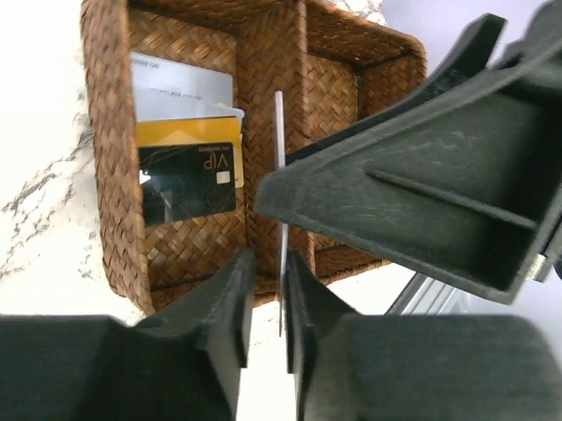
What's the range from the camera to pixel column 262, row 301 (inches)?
8 in
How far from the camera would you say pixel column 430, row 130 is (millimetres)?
102 mm
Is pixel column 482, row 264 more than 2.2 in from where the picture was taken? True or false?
True
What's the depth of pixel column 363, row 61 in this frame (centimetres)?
33 cm
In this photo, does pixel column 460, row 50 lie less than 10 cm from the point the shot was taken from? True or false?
False
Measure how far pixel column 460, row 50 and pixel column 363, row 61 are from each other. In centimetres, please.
19 cm
